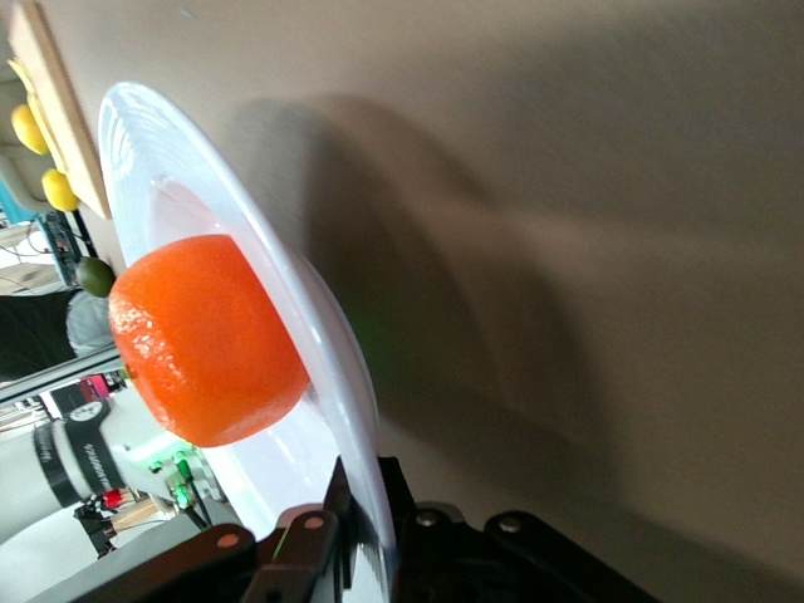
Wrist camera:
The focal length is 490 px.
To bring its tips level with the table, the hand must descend one inch.
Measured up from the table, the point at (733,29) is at zero inches.
